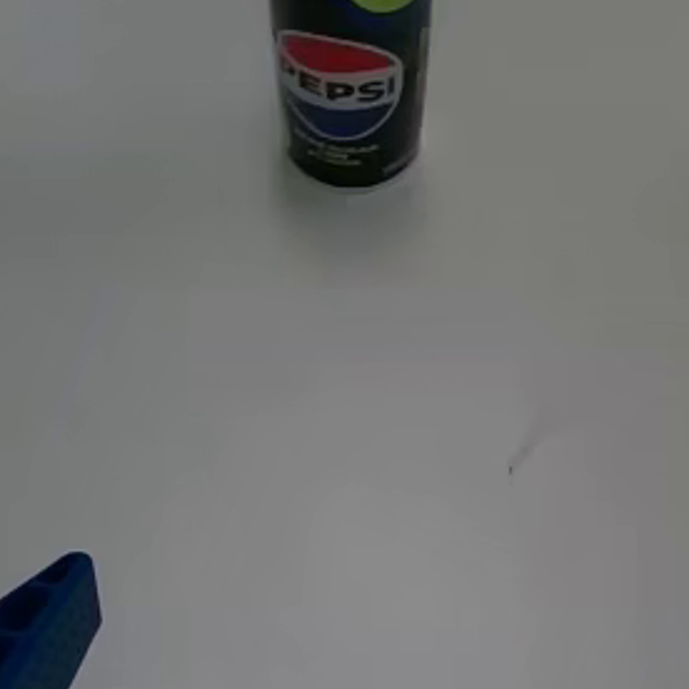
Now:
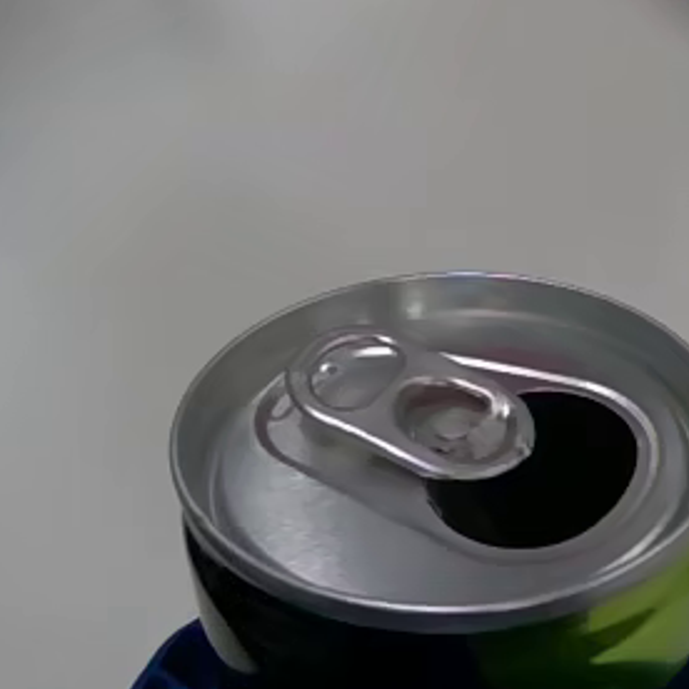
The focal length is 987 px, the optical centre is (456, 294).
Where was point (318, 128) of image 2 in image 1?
out of view
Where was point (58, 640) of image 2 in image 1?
[95, 78]
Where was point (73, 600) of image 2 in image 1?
[110, 58]
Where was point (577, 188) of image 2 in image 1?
out of view
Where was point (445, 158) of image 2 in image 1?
out of view
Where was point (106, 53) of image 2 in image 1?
out of view
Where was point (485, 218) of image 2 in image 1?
out of view
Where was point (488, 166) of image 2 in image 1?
out of view
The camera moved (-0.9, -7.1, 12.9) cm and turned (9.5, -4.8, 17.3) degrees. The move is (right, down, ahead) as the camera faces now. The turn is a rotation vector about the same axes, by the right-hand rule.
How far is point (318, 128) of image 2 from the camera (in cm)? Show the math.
Same point in image 1: out of view, so can't triangulate
Depth ≈ 38.1 cm
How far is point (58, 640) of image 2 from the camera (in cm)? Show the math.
Same point in image 1: (95, 78)
Lens distortion: small
With the camera's turn undone = (95, 78) rotated by (-9.5, 4.8, -17.3) degrees = (168, 346)
Disparity in y = 346 − 640 = -294 px
Pixels from centre = 346 − 294 = 52 px
Depth = (focal length × move down − pixels from centre × move ahead) / disparity = (987 × (-7.1) − 52 × 12.9) / (-294) = (-7007.7 − 670.8) / (-294) = -7678.5 / (-294) = 26.1 cm
